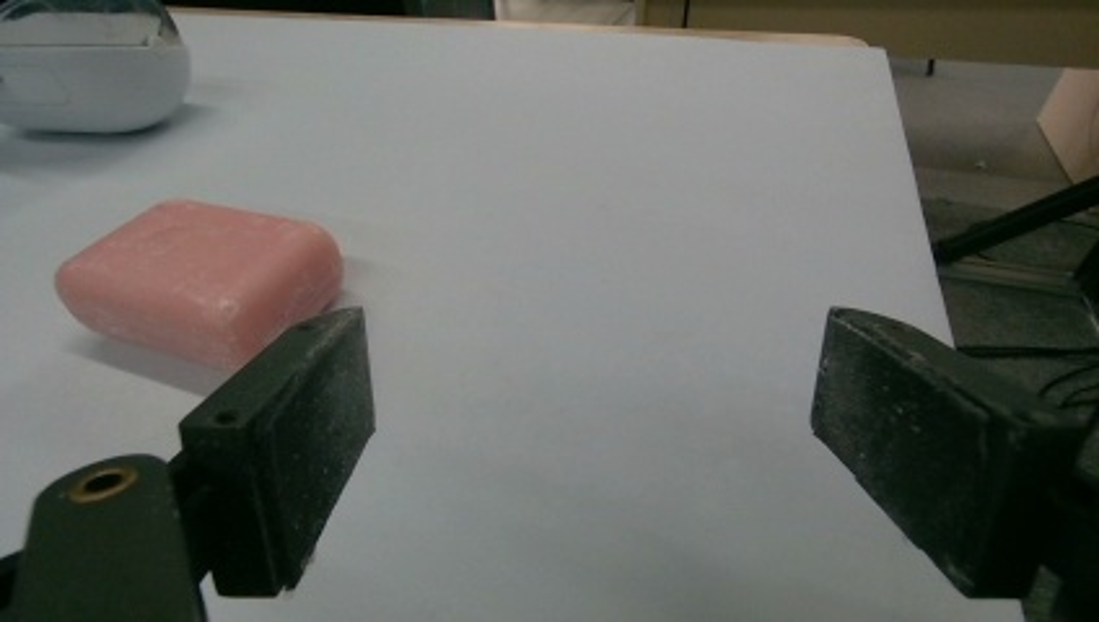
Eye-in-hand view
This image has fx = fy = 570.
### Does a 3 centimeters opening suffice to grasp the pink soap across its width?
No

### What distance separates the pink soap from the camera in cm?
About 16.5 centimeters

